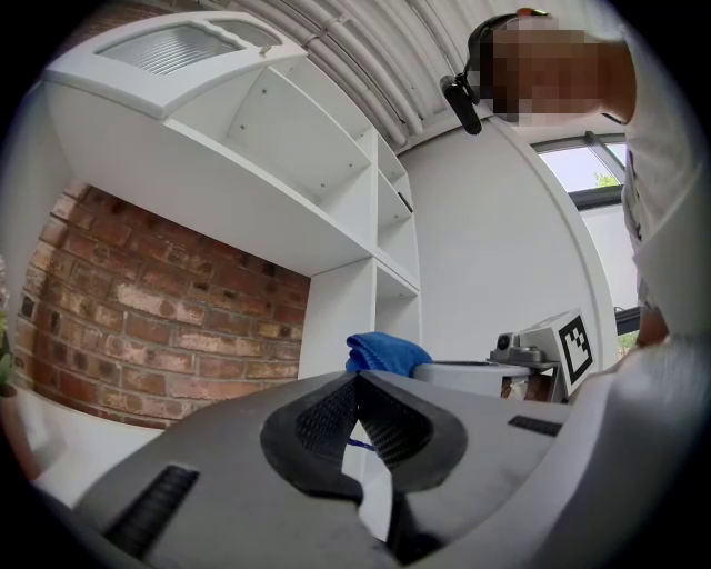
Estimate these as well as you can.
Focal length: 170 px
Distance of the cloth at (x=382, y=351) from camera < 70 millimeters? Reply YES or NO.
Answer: NO
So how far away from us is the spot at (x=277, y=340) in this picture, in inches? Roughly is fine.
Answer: Its depth is about 18 inches.
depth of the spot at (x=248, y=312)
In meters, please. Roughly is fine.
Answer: Its depth is about 0.42 meters.
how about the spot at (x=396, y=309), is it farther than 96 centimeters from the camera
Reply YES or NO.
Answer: NO
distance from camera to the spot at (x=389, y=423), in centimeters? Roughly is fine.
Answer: That's 7 centimeters.
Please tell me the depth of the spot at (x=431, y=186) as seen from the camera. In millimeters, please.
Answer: Close to 1077 millimeters.
